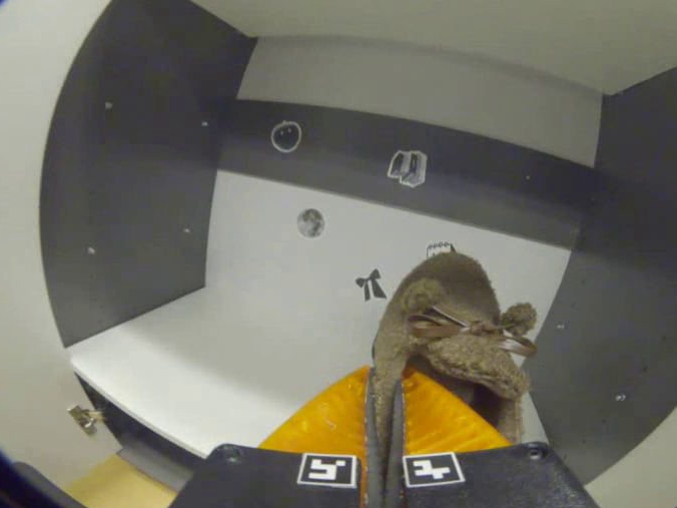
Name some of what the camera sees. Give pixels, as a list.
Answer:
- shoe (453, 324)

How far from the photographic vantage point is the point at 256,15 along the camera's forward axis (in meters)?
0.273

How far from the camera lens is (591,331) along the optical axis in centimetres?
23.5

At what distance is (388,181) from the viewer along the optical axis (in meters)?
0.372

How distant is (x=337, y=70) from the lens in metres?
0.351

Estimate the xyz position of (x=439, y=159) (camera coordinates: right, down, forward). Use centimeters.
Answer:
(11.6, -12.5, 34.7)

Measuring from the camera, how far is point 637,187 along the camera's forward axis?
0.641ft

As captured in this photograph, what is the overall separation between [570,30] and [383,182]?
29.4 centimetres

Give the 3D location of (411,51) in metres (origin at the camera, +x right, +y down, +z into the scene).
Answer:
(0.082, -0.286, 0.318)

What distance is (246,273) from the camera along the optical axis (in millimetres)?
465

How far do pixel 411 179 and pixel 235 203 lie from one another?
0.810 ft

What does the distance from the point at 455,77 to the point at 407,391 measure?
0.377 metres

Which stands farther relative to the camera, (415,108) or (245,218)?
(245,218)

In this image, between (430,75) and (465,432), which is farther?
(430,75)

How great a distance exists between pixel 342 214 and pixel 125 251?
27.2 centimetres

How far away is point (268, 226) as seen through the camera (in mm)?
434

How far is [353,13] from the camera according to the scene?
25.6 cm

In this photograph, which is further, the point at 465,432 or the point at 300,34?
the point at 300,34
